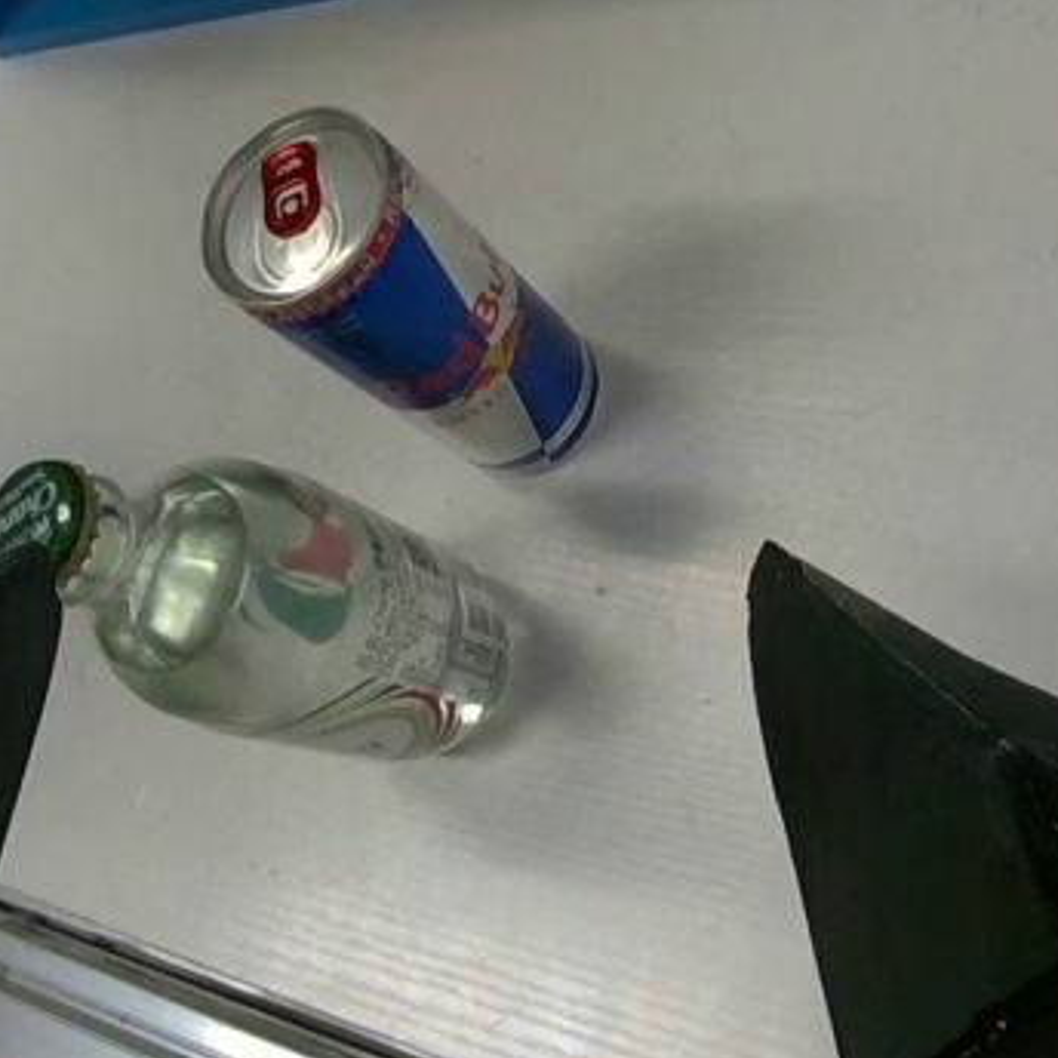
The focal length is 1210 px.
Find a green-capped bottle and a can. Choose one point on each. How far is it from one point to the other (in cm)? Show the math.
Green-capped bottle: pixel (262, 607), depth ≈ 26.2 cm
Can: pixel (330, 238), depth ≈ 27.2 cm
Difference across the image ≈ 8.3 cm
Depth difference = 27.2 - 26.2 = 1.0 cm
Straight-line distance = √(difference across the image² + depth difference²) = √(8.3² + 1.0²) = 8.4 cm
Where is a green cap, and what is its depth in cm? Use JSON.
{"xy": [41, 502], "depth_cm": 23.6}
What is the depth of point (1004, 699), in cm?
9.6
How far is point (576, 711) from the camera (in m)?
0.35
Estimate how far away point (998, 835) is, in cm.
8.1
